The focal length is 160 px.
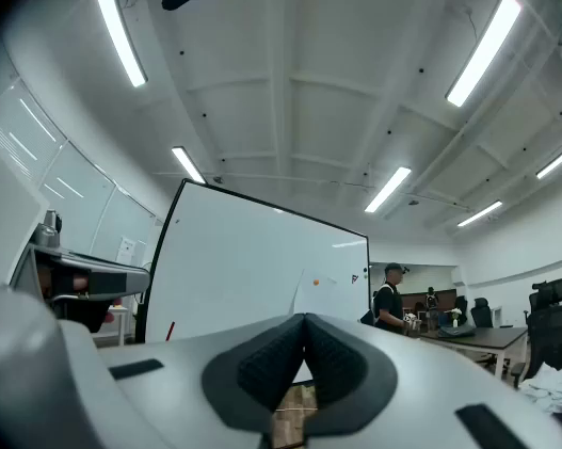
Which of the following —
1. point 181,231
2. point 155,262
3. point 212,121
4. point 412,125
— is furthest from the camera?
point 212,121

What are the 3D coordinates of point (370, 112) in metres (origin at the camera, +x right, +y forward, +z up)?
(1.364, 2.047, 1.824)

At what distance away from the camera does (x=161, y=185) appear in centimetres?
408.7

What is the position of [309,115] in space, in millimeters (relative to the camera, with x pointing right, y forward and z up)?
(435, 2402, 1833)

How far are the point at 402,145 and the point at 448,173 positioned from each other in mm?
1334

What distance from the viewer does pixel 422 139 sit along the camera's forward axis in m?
2.03

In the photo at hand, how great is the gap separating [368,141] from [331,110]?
0.82 meters

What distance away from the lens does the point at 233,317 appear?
24.64 inches

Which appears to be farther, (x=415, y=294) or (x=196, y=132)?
(x=415, y=294)

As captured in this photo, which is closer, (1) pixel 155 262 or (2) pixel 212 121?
(1) pixel 155 262

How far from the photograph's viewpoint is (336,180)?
12.099ft

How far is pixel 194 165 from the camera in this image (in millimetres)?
2424

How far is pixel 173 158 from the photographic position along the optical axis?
3.43m

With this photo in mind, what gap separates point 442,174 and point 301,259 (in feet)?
12.52

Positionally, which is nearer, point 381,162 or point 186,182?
point 186,182

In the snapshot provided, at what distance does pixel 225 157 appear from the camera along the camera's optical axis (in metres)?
3.45

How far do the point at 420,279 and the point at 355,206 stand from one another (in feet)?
11.71

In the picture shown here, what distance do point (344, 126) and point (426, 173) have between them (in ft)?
6.42

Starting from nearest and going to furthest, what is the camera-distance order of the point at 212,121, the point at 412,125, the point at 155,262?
the point at 155,262 → the point at 412,125 → the point at 212,121

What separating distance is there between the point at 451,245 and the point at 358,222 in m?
3.88

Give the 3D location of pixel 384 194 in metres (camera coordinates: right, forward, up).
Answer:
(1.678, 2.295, 0.514)

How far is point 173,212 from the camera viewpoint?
67.4cm

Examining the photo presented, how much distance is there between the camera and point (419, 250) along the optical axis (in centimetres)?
397.1
